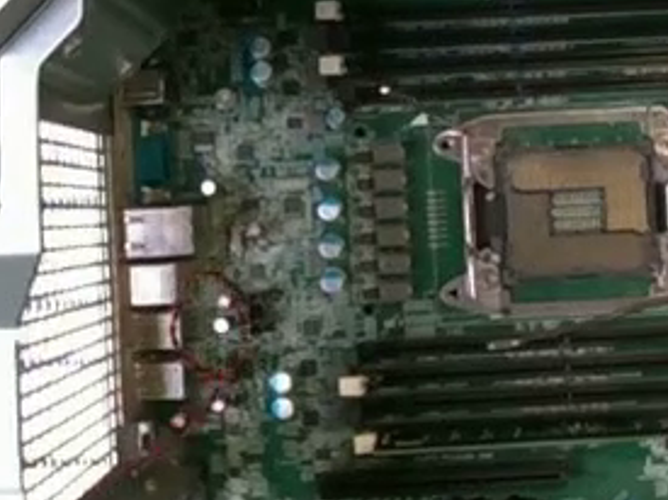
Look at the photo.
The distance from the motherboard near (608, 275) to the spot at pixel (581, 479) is 8 cm.
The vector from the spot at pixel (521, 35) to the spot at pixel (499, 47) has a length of 1 cm.
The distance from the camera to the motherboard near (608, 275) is 35 cm.
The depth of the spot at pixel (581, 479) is 36 cm.
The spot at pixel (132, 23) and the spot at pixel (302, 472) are 18 cm apart.
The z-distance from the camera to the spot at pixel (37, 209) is 23 cm.
